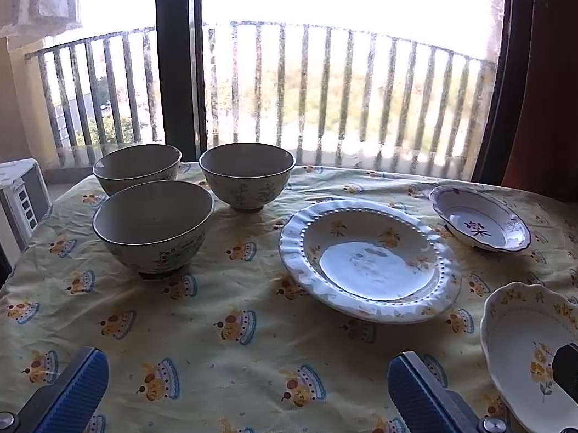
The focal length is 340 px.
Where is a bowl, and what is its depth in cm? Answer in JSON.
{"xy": [234, 180], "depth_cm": 39.0}
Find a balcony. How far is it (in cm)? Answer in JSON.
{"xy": [338, 96], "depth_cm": 69.4}
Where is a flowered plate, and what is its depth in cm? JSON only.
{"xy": [368, 259], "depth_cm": 37.3}
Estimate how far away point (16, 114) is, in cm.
184.2
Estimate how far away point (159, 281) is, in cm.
34.8
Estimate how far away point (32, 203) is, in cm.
137.9
